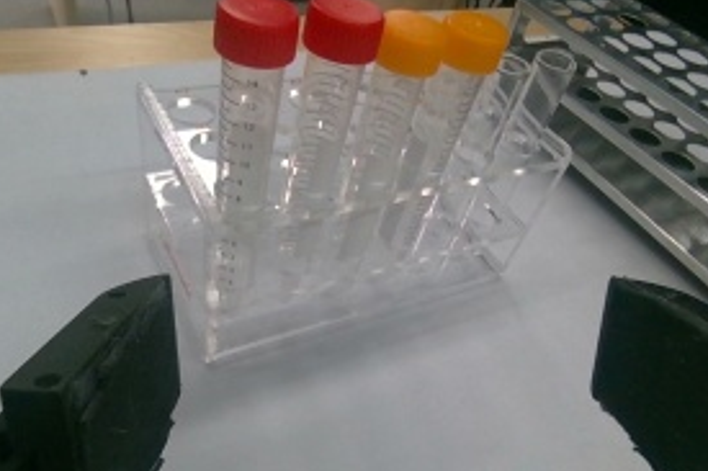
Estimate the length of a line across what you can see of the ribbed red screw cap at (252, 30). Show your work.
Actual span ~ 2.0 cm
Endpoints: (214, 27), (296, 34)
Span in the image = sqrt((296 - 214)**2 + (34 - 27)**2) = 82 px
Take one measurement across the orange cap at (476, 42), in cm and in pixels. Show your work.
Actual span ~ 1.7 cm
Endpoints: (449, 42), (505, 42)
Span in the image = 505 - 449 = 56 px
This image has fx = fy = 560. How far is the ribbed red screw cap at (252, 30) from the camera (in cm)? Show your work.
Distance = focal length * actual span / span in the image = 560 * 2.0 / 82 = 13.7 cm
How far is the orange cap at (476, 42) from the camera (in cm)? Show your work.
Distance = focal length * actual span / span in the image = 560 * 1.7 / 56 = 17.0 cm
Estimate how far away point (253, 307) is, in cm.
23.5
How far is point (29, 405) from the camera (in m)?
0.06
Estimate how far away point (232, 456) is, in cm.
19.4
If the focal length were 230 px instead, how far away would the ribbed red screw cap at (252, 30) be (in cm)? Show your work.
Distance = focal length * actual span / span in the image = 230 * 2.0 / 82 = 5.6 cm
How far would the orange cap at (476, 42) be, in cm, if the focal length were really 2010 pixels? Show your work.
Distance = focal length * actual span / span in the image = 2010 * 1.7 / 56 = 61.0 cm
